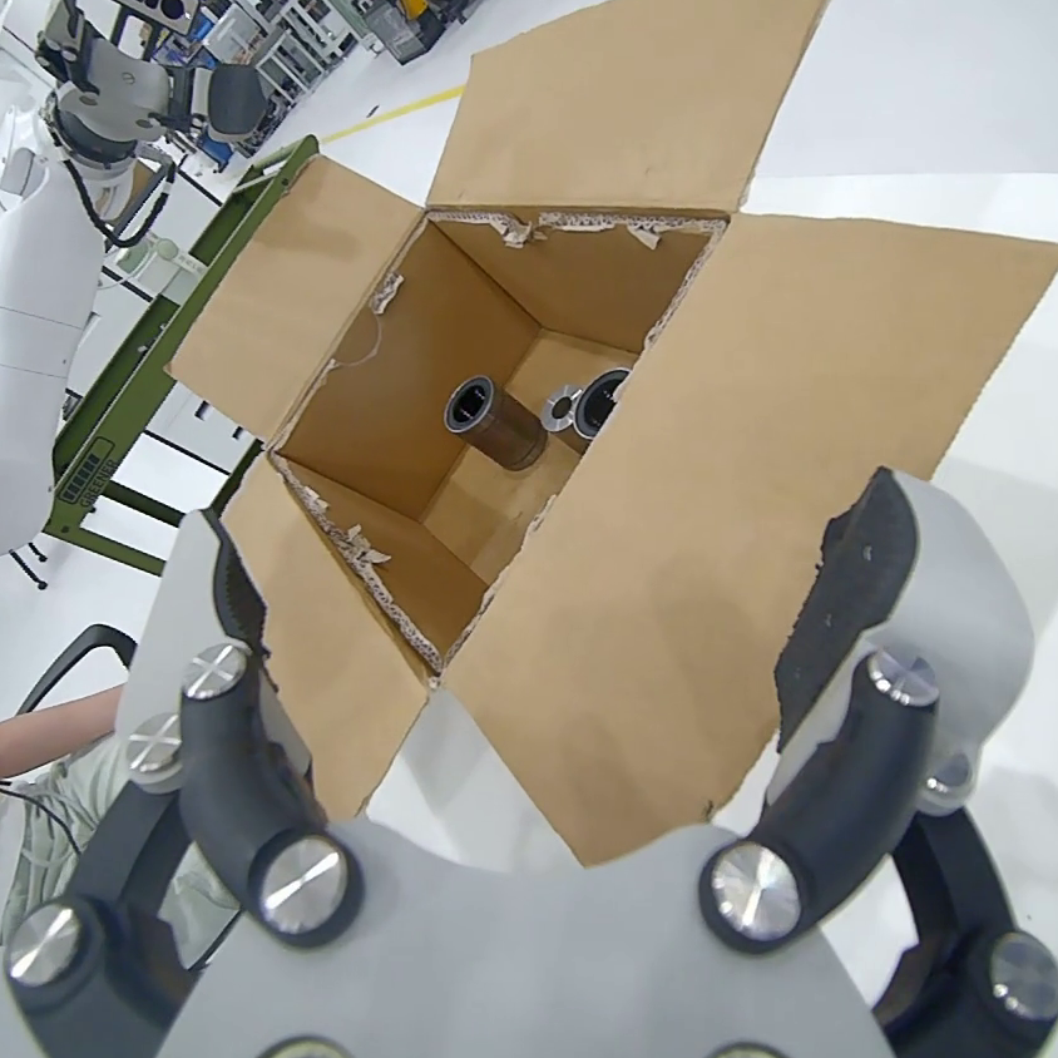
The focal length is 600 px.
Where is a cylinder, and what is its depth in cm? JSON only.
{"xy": [481, 410], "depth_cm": 44.7}
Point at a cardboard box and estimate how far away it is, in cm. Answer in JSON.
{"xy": [604, 603], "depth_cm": 20.4}
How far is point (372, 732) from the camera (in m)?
0.248
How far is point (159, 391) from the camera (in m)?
0.897
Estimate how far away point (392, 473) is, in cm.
52.6
